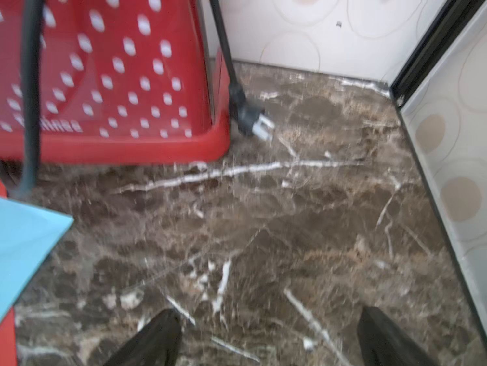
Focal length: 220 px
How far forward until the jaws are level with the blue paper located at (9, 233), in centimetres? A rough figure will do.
Roughly 9 centimetres ahead of the tips.
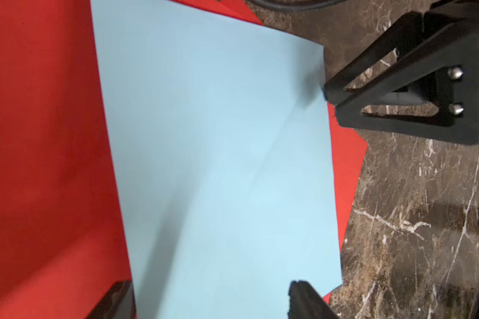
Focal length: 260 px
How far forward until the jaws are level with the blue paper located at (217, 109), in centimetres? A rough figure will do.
Roughly 9 centimetres ahead of the tips.
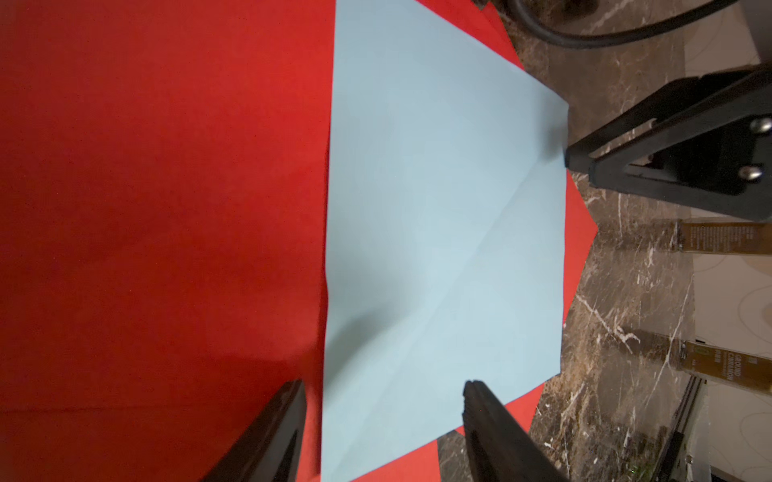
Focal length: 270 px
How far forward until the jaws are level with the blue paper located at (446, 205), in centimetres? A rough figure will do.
Roughly 6 centimetres ahead of the tips.
